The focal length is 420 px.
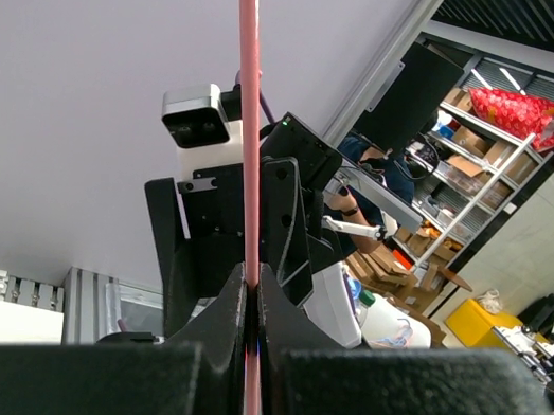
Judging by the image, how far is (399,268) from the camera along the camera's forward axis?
385.7 cm

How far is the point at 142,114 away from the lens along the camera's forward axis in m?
0.632

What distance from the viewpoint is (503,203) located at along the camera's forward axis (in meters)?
3.865

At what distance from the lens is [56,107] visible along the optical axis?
1.901ft

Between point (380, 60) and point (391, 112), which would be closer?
point (380, 60)

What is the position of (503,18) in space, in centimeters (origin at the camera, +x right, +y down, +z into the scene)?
(218.3, -182.2, 414.3)

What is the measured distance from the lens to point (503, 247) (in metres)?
4.019

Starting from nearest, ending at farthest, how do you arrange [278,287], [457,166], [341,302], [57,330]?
[278,287], [341,302], [57,330], [457,166]

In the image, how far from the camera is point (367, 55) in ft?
2.392

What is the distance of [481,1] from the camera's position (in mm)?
4156

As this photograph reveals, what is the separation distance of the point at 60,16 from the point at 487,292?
453.1cm

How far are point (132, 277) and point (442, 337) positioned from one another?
362.5cm

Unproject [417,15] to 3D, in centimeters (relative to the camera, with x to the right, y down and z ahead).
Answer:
(23.0, -31.5, 69.9)

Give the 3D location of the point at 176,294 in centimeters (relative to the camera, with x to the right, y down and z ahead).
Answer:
(-6.8, 5.9, 27.2)

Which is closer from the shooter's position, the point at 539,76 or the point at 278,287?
the point at 278,287

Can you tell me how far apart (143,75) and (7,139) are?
0.215 m

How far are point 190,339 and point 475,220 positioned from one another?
430.0cm

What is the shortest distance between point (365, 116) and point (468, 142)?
11.857 feet

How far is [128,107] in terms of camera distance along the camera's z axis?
61.8cm

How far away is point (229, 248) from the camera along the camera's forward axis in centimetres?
29.7

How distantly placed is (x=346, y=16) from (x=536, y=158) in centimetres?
375.8

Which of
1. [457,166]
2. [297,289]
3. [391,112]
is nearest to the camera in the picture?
[297,289]

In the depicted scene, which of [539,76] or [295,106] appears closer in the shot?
[295,106]
